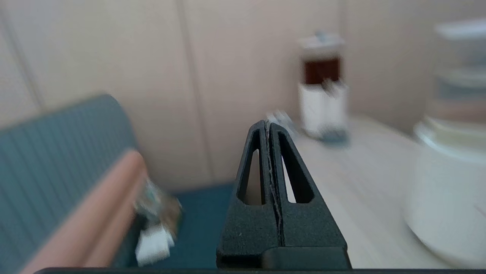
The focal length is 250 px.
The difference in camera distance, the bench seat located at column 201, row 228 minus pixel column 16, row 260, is 25.5 inches.
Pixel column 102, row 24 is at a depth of 45.3 inches.
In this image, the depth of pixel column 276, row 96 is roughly 56.5 inches.
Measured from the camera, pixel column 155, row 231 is 43.8 inches away.
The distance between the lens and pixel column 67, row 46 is 45.3 inches.
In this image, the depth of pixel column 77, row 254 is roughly 25.5 inches.
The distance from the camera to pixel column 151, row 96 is 51.6 inches.
